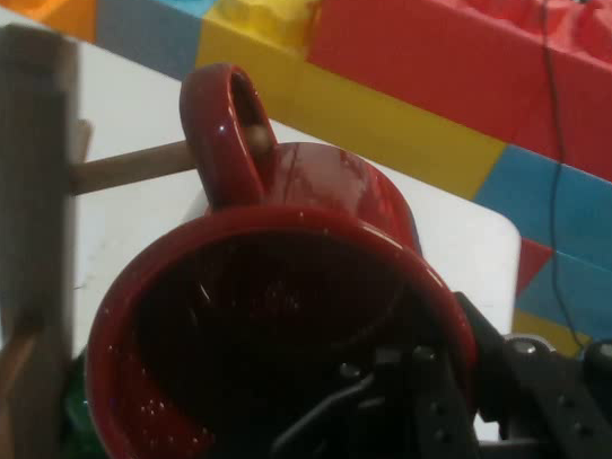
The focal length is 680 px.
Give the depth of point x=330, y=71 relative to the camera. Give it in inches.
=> 38.5 in
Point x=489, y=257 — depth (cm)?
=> 64.8 cm
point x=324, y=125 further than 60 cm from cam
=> yes
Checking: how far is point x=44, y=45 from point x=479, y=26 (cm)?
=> 78.4 cm
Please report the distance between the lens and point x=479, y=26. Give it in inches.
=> 34.4 in
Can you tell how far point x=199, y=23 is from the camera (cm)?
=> 98.9 cm
